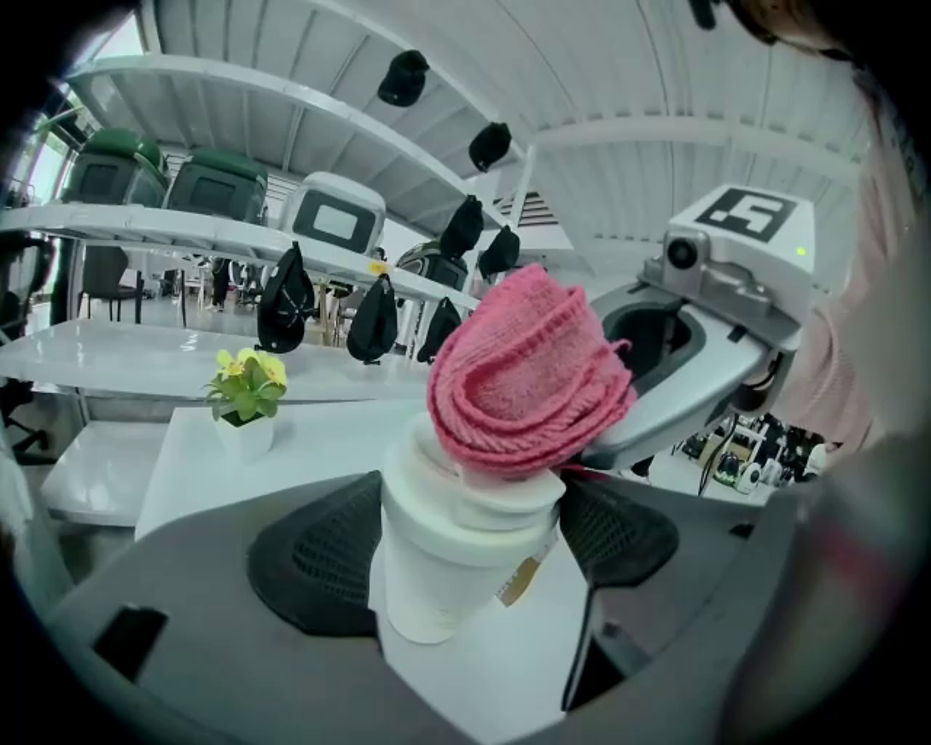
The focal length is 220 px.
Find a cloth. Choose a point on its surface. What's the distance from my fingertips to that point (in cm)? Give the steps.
Where the fingertips would meet: at (484, 470), depth ≈ 11.0 cm
Cloth: at (524, 374), depth ≈ 6.1 cm
Forward = object depth - fingertip depth = 6.1 - 11.0 = -4.9 cm
Right of the fingertips ≈ 0.7 cm
Down from the fingertips ≈ -5.2 cm
Straight-line distance = √(forward² + right² + down²) = √((-4.9)² + 0.7² + (-5.2)²) = 7.2 cm
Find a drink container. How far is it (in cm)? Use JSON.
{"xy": [437, 569], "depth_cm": 6.9}
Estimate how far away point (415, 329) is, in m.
1.443
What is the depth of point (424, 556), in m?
0.068
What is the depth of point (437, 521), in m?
0.063
